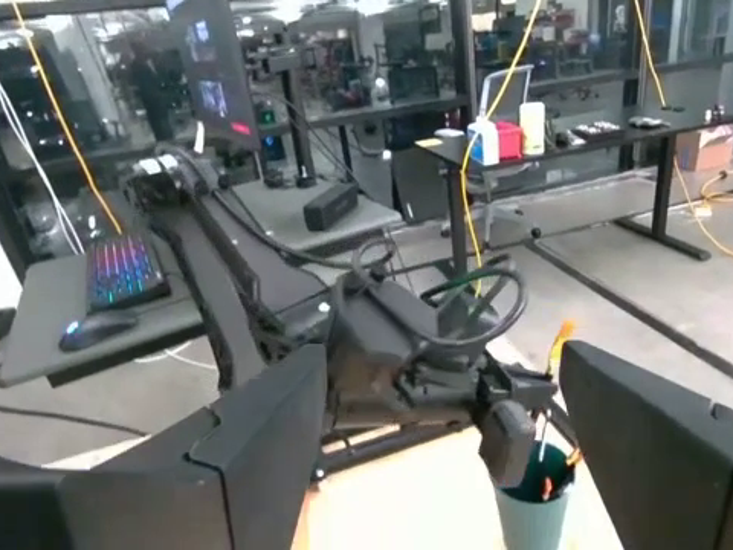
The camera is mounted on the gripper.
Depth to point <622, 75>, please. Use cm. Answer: The distance from the camera to point <622, 75> is 390.1cm.
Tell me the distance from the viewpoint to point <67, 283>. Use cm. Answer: Point <67, 283> lies at roughly 117.9cm from the camera.
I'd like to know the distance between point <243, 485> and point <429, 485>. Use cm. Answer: Point <429, 485> lies at a distance from point <243, 485> of about 58.5cm.
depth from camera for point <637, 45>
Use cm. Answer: The z-distance from the camera to point <637, 45> is 389.9cm.
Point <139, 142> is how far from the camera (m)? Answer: Looking through the camera, point <139, 142> is about 3.381m away.
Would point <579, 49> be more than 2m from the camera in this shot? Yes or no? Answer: yes
